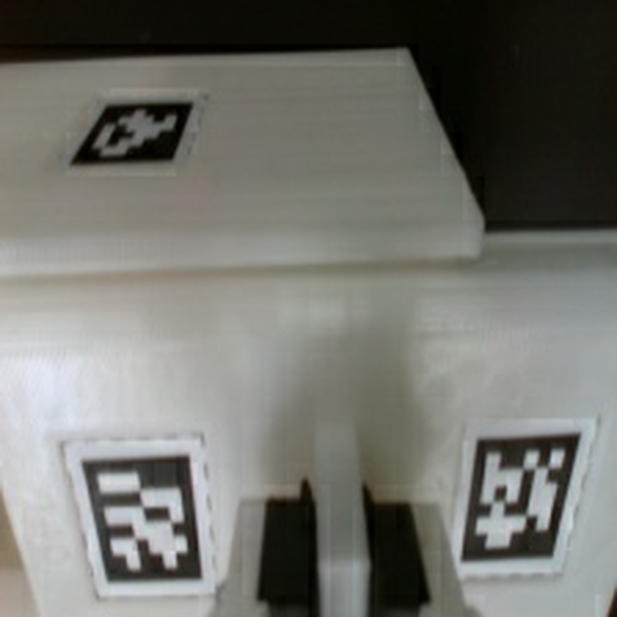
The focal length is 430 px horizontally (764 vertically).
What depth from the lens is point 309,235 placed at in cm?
7.2

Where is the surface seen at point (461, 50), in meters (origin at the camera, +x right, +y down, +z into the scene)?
(0.040, -0.039, 0.119)

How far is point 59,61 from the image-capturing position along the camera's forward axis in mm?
117

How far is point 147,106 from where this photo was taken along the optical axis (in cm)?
10.0

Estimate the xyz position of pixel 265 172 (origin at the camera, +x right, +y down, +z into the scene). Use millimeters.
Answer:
(-9, -14, 83)

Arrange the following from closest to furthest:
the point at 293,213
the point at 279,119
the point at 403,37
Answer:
1. the point at 293,213
2. the point at 279,119
3. the point at 403,37

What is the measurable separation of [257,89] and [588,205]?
0.102m

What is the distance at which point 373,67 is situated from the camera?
113 mm

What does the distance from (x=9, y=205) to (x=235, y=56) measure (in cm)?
5.9

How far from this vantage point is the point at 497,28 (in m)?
0.117

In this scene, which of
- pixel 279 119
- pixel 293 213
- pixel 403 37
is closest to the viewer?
pixel 293 213

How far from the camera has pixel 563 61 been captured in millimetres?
120

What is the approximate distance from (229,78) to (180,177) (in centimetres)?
3.4

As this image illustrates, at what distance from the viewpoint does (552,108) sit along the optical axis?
12.4cm

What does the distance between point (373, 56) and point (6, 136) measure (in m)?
0.086

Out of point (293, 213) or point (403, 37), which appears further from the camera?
point (403, 37)

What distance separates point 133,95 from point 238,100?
2.6 cm

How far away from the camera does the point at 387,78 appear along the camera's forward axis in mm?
108

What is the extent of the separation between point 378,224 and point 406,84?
0.042 m

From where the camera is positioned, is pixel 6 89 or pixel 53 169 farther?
pixel 6 89

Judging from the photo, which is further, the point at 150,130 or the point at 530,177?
the point at 530,177

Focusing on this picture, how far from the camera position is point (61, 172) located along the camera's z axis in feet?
0.273

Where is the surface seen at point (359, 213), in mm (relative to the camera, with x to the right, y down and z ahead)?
(8, -9, 74)
